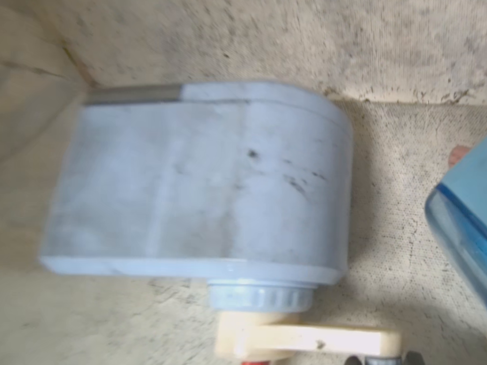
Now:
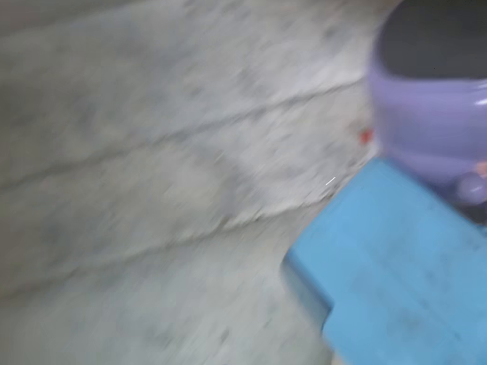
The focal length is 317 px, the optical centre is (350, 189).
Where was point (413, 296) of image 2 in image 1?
moved
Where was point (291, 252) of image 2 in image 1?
moved
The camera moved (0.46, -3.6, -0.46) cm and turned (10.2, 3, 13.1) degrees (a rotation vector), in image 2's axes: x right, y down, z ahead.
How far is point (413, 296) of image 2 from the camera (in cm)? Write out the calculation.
Match in image 1: it moved, so can't triangulate
Depth by eye: about 8.7 cm
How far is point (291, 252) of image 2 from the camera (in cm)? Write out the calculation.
Match in image 1: it moved, so can't triangulate
Depth by eye: about 10.1 cm
